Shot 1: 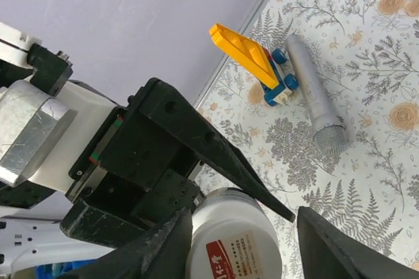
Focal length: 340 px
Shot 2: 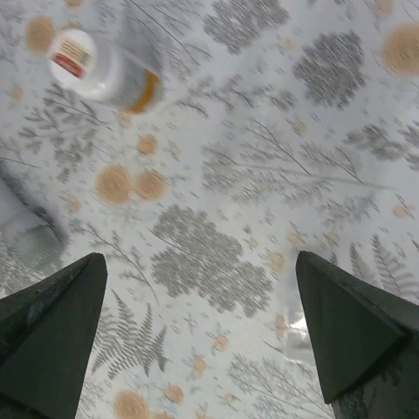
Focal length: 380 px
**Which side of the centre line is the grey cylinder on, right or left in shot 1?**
right

